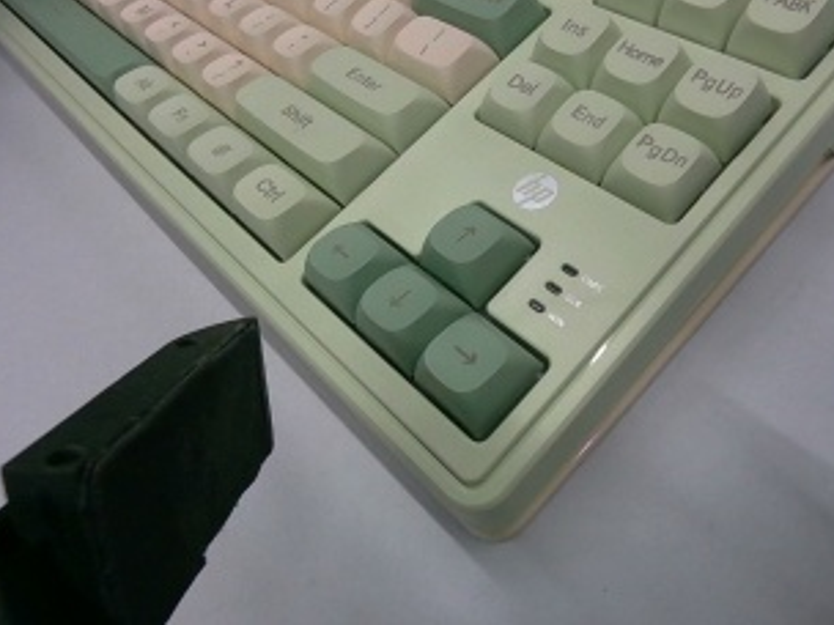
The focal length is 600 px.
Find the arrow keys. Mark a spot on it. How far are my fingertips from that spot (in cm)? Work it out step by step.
Where the fingertips would meet: at (548, 330), depth ≈ 11.2 cm
Arrow keys: at (429, 297), depth ≈ 11.5 cm
Forward = object depth - fingertip depth = 11.5 - 11.2 = 0.3 cm
Right of the fingertips ≈ -2.3 cm
Down from the fingertips ≈ -0.6 cm
Total distance = √(forward² + right² + down²) = √(0.3² + (-2.3)² + (-0.6)²) = 2.4 cm
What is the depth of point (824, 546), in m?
0.11
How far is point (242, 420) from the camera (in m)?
0.08
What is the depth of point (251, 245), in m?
0.14
